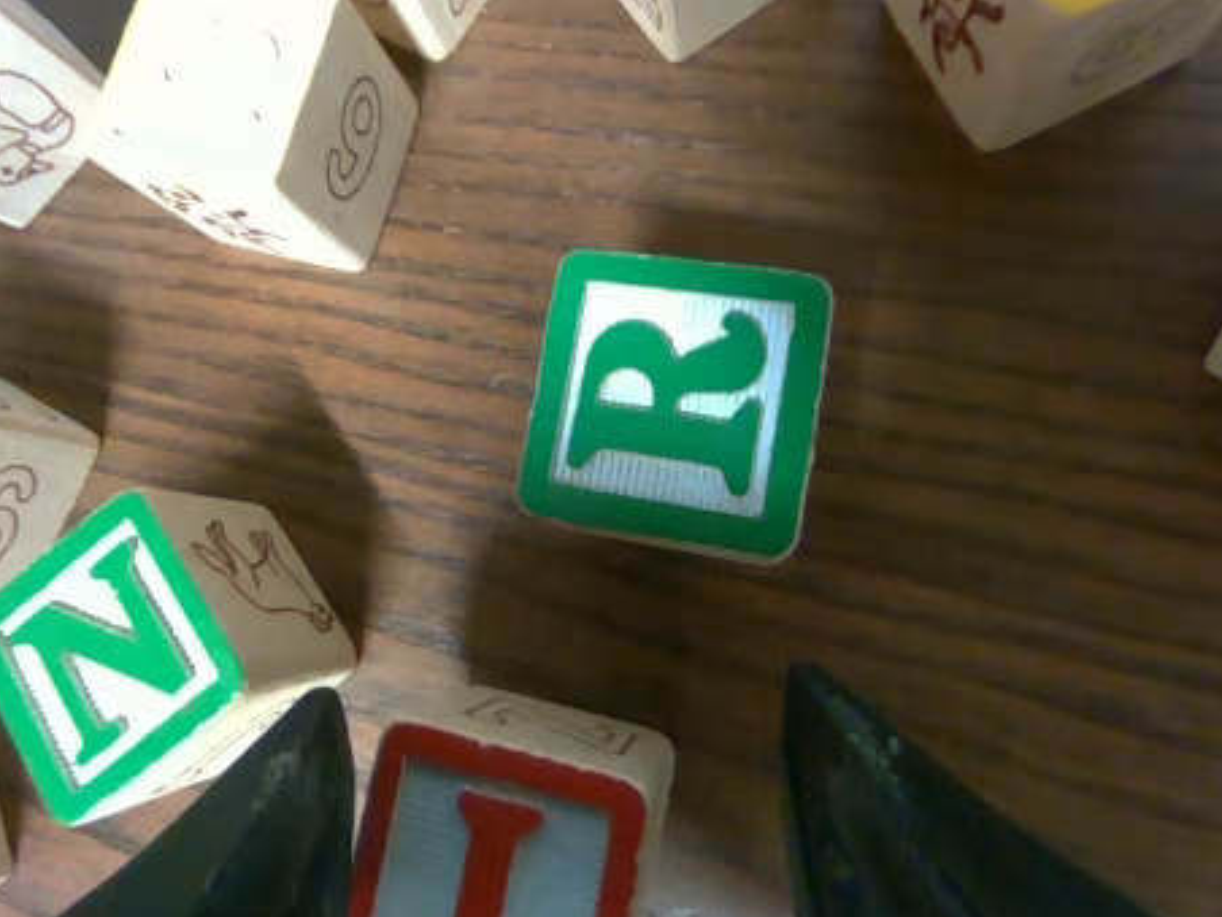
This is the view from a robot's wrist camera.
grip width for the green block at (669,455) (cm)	2.9
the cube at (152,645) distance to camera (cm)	10.1
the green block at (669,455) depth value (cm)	9.2
